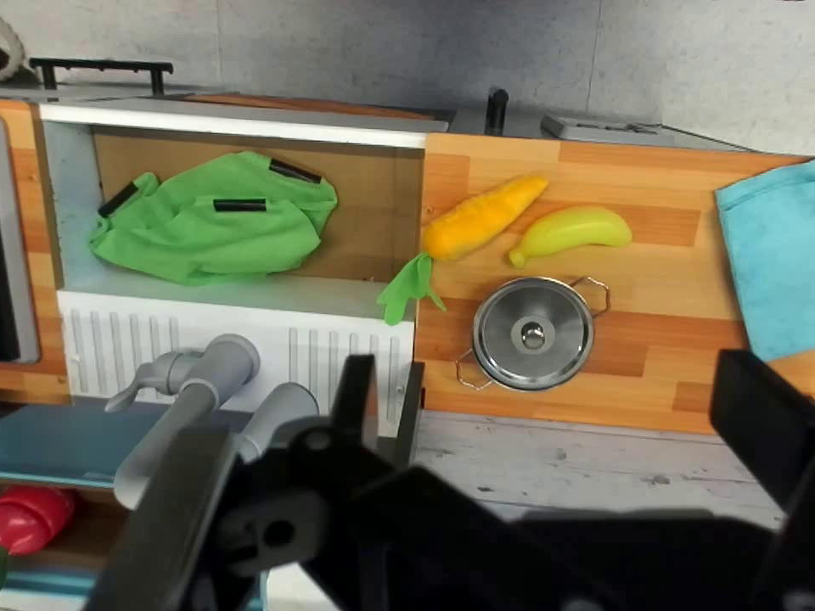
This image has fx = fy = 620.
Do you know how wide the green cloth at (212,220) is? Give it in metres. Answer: 0.110 m
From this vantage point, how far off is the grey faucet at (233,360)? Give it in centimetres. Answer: 53.4 cm
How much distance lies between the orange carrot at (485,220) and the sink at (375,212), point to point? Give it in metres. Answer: 0.162 m
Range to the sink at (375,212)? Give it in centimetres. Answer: 60.9 cm
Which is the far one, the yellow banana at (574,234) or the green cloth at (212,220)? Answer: The green cloth
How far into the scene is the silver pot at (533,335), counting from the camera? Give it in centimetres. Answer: 52.9 cm
